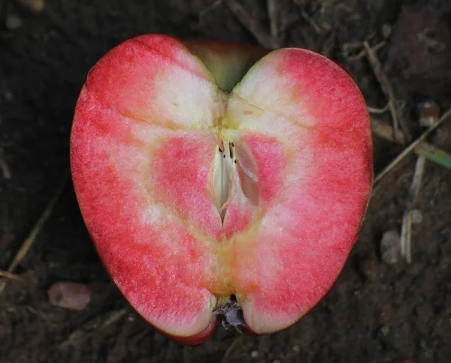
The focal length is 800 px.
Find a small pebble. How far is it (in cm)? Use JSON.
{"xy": [69, 295], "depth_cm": 18.3}
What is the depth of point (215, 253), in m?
0.160
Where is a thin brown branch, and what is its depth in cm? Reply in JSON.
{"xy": [387, 92], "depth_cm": 18.9}
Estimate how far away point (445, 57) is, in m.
0.190
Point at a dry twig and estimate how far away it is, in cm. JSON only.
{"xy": [409, 211], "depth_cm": 18.7}
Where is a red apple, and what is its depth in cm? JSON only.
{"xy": [219, 178], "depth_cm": 16.4}
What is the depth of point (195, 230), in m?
0.160
